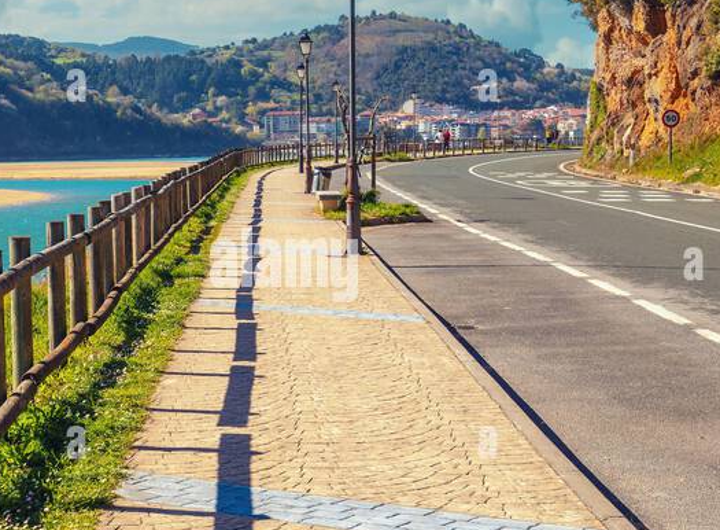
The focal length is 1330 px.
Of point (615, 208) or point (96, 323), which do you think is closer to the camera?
point (96, 323)

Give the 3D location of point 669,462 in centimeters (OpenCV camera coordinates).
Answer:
(192, 123, 837)

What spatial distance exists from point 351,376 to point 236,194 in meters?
35.9

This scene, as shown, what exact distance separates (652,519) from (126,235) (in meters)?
11.7

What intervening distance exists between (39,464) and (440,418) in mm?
2948

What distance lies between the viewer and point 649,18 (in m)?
58.4

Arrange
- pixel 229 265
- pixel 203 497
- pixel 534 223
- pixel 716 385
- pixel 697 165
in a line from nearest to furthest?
pixel 203 497 < pixel 716 385 < pixel 229 265 < pixel 534 223 < pixel 697 165

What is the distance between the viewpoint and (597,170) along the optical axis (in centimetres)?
6127

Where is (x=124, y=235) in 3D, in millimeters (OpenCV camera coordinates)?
(-3098, -384, 17390)

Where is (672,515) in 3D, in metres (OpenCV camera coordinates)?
(1.68, 1.35, 7.22)

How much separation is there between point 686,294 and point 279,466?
30.0 ft

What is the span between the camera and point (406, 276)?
19413 millimetres

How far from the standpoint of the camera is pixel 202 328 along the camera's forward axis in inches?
567

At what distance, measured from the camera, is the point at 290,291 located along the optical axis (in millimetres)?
17573

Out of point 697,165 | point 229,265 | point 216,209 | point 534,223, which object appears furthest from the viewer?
point 697,165

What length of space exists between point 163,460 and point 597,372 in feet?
14.8

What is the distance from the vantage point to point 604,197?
39.1 metres

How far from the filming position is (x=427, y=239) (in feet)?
84.5

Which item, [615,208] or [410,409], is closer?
[410,409]

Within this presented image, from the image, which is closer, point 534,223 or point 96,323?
point 96,323

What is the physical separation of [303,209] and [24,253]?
25358 mm

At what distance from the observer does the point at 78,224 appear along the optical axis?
1529cm

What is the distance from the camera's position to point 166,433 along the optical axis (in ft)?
30.4
